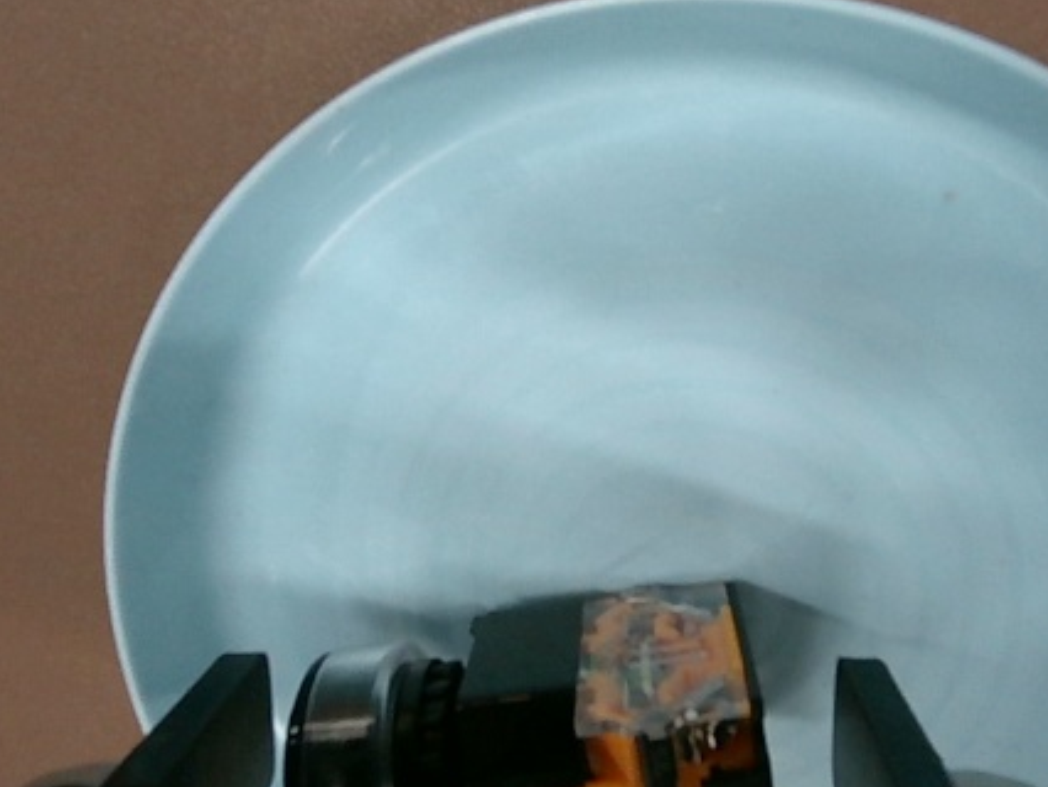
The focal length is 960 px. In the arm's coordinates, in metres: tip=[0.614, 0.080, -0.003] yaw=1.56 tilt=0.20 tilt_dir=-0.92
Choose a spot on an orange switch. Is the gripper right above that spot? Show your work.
Orange switch: pixel (611, 743)
Spot straight below the gripper: (553, 710)
Error right in the picture ≈ 0.016 m
Error up in the picture ≈ 0.018 m (measured in the arm's xy plane; from this camera angle, the point appears below the landing spot)
Picture right, in the arm's axes = (cos(yaw), sin(yaw)) = (cos(1.56), sin(1.56)) = (0.011, 1.000)
Picture up, in the arm's axes = (-sin(yaw), cos(yaw)) = (-1.000, 0.011)
Move = error right * picture right + error up * picture up = 0.016 * (0.011, 1.000) + 0.018 * (-1.000, 0.011) = (-0.018, 0.016) m
Target = tip + move = (0.614, 0.080) + (-0.018, 0.016) = (0.596, 0.096) m
Length of the move = sqrt((-0.018)^2 + 0.016^2) = 0.024 m
Lined up (within 0.02 m)? 0.024 >= 0.02, so no
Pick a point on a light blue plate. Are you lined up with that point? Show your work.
Light blue plate: pixel (731, 242)
Spot straight below the gripper: (553, 710)
Error right in the picture ≈ 0.030 m
Error up in the picture ≈ 0.081 m
Picture right, in the arm's axes = (cos(yaw), sin(yaw)) = (cos(1.56), sin(1.56)) = (0.011, 1.000)
Picture up, in the arm's axes = (-sin(yaw), cos(yaw)) = (-1.000, 0.011)
Move = error right * picture right + error up * picture up = 0.030 * (0.011, 1.000) + 0.081 * (-1.000, 0.011) = (-0.081, 0.031) m
Target = tip + move = (0.614, 0.080) + (-0.081, 0.031) = (0.533, 0.111) m
Length of the move = sqrt((-0.081)^2 + 0.031^2) = 0.087 m
Lined up (within 0.02 m)? 0.087 >= 0.02, so no
